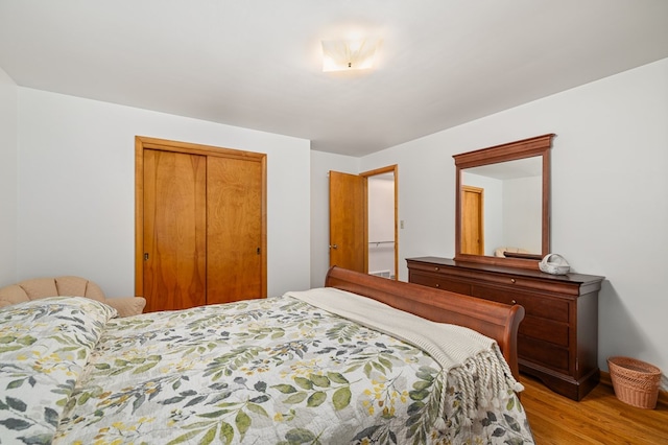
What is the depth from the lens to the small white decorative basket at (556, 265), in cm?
240.8
